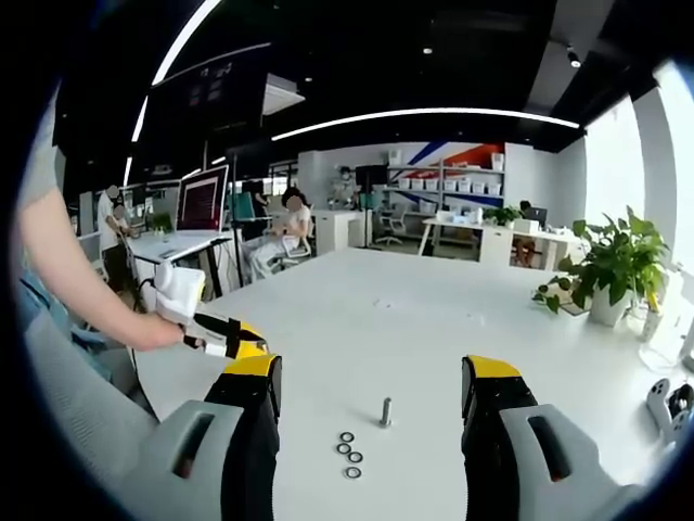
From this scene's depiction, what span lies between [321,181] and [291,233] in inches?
160.59

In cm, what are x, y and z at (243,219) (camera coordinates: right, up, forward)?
(-109.1, 35.1, 183.0)

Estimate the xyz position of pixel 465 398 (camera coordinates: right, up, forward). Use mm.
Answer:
(44, -62, 81)

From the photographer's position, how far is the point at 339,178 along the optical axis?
5.782m

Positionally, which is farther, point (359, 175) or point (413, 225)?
point (413, 225)

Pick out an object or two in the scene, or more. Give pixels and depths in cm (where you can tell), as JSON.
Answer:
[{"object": "thin stud", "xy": [385, 411], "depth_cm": 24.9}, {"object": "plant", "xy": [607, 269]}, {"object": "table", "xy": [412, 315], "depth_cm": 56.4}]

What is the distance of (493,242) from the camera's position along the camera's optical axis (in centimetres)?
264.2

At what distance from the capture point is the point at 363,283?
773 mm

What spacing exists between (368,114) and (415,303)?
4.009m

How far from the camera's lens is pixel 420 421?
0.834ft

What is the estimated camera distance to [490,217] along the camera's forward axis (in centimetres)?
312.0

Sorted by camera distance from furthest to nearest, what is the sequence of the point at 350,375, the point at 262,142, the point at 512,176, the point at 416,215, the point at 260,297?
1. the point at 416,215
2. the point at 512,176
3. the point at 262,142
4. the point at 260,297
5. the point at 350,375

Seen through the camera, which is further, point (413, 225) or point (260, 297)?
point (413, 225)

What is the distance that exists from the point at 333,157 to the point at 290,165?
4.217ft

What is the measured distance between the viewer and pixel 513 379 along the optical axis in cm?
7.1

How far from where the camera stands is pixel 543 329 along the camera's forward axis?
1.444 feet

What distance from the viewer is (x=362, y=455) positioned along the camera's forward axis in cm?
20.3

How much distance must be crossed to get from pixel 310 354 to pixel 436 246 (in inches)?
168.33
